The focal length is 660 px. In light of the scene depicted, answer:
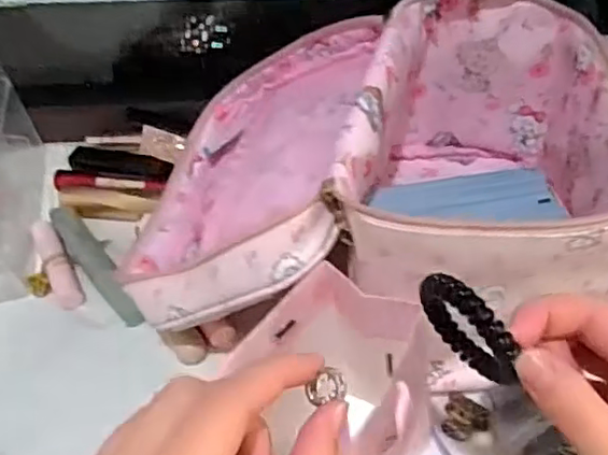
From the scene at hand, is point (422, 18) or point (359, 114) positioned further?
point (422, 18)

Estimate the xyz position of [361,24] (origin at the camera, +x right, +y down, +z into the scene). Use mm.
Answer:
(43, -141, 490)

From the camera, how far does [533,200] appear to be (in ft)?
1.31

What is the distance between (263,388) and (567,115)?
32.3 centimetres

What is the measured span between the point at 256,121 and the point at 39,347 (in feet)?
0.69

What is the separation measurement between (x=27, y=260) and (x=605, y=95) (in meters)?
0.41

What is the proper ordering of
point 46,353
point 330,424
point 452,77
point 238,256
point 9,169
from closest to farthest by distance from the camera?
point 330,424
point 238,256
point 46,353
point 452,77
point 9,169

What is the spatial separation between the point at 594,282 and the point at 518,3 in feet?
0.72

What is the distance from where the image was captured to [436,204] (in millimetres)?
412

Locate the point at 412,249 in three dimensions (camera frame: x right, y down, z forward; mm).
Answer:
(53, 10, 320)

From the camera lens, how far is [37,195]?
0.58m

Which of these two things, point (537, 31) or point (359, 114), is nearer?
point (359, 114)

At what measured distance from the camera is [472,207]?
0.41m

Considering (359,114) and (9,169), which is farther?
(9,169)

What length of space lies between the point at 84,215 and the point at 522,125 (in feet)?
1.13

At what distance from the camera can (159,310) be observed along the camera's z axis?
39.8cm

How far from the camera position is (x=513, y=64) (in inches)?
19.14

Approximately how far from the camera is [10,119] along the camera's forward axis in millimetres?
598

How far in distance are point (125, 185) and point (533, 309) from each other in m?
0.40

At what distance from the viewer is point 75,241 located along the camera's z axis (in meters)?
0.52

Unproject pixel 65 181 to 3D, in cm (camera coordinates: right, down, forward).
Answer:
(-18.3, -3.3, 56.7)

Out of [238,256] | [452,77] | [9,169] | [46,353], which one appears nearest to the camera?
[238,256]

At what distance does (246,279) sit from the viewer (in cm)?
34.5
